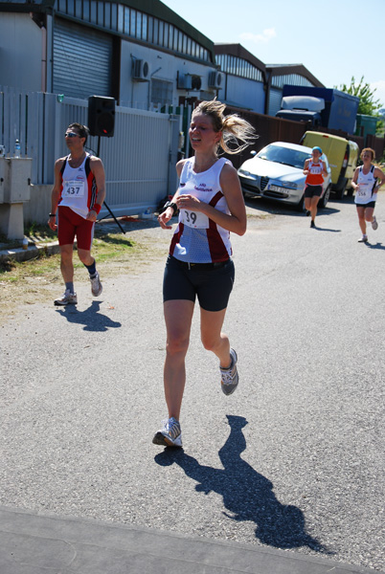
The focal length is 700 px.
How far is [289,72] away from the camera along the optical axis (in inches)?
1930

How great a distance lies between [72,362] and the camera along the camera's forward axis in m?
5.93

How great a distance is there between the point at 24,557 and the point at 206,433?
5.69ft

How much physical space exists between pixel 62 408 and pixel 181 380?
3.24 feet

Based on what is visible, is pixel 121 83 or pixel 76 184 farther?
pixel 121 83

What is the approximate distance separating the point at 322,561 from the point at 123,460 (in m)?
1.35

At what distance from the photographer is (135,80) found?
24.7 meters

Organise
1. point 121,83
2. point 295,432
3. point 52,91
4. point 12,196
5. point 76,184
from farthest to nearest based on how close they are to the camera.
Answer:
point 121,83 > point 52,91 > point 12,196 > point 76,184 > point 295,432

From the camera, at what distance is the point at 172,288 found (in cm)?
436

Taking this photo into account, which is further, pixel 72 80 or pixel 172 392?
pixel 72 80

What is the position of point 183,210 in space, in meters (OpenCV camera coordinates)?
(-0.06, -0.48, 4.39)

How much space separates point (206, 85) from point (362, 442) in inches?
1090

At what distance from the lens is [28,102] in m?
12.5

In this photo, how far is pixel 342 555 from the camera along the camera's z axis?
3248mm

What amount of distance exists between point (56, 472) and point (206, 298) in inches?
53.7

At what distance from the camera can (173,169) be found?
1814 centimetres

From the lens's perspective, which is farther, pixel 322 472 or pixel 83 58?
pixel 83 58

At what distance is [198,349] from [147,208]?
10.8m

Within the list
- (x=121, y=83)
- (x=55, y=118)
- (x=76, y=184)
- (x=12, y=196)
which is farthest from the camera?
(x=121, y=83)

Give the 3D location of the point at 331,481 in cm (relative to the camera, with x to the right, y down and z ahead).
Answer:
(79, 110, 397)

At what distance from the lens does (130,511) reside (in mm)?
3498

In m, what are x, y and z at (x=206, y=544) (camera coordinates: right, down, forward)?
(0.06, 1.19, 3.25)

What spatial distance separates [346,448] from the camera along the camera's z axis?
4.44 meters
